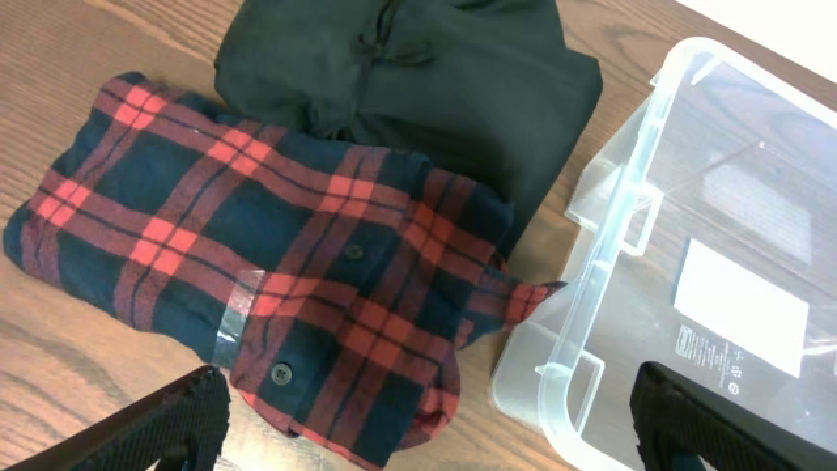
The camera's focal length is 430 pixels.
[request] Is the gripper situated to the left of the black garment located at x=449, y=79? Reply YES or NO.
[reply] YES
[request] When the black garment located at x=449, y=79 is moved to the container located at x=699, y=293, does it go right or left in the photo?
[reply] right
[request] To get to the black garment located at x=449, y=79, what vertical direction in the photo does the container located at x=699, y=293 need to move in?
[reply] up
